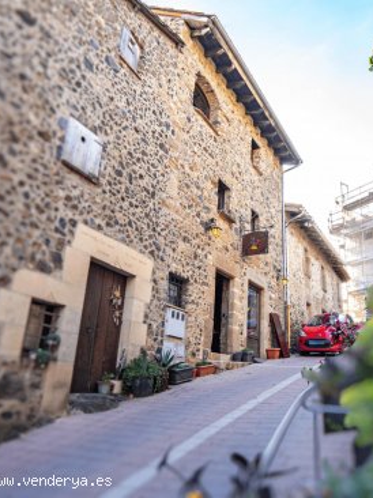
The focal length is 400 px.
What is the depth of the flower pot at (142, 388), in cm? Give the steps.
Opposite edges: (131, 386), (153, 386)
Physical size ≈ 31.4 cm
Apparent size = 153 − 131 = 22 px
Depth = focal length × physical size ÷ apparent size = 400 × 31.4 ÷ 22 = 570.9 cm
